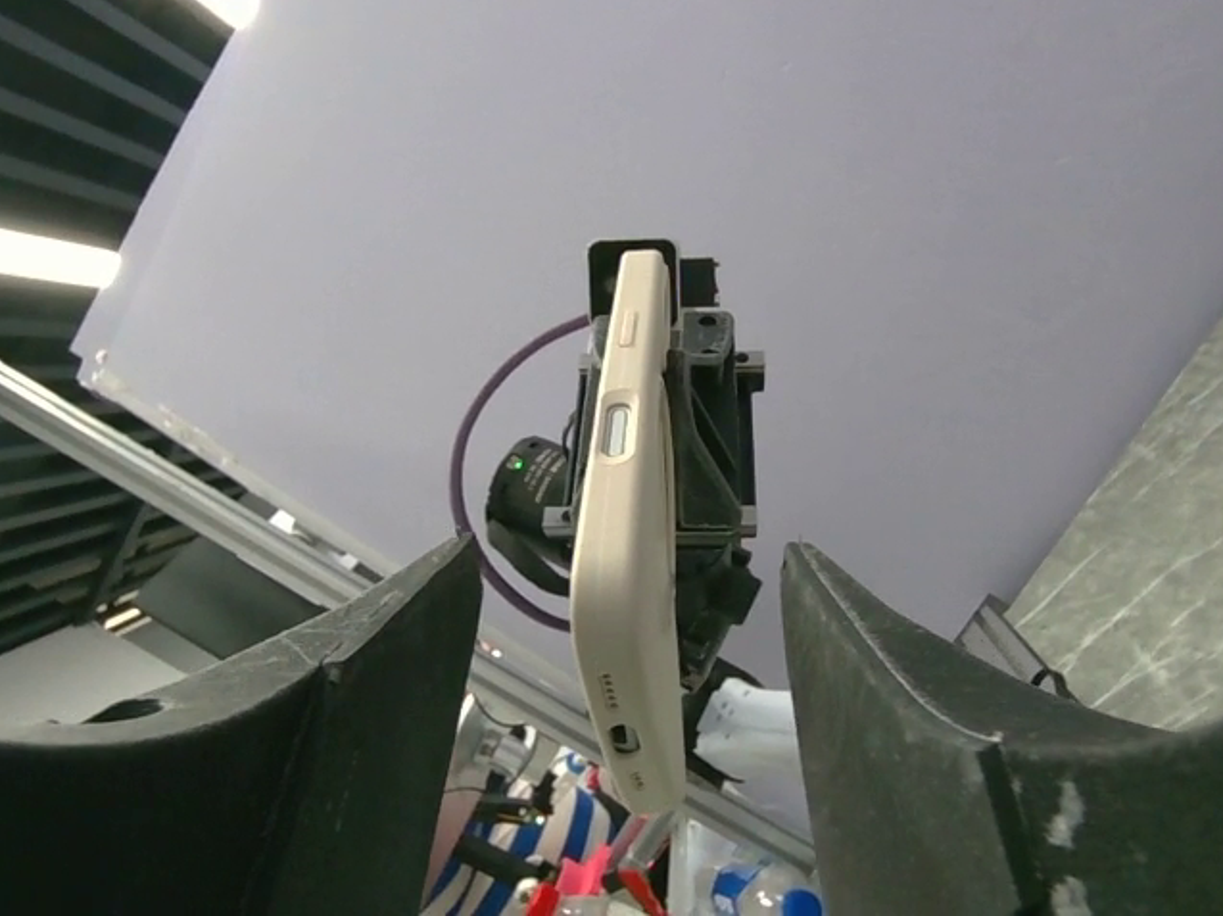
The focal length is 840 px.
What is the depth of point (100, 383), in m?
0.854
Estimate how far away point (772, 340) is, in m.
0.743
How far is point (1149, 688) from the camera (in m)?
0.519
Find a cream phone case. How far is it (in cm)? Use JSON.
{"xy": [624, 638], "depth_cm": 14.7}
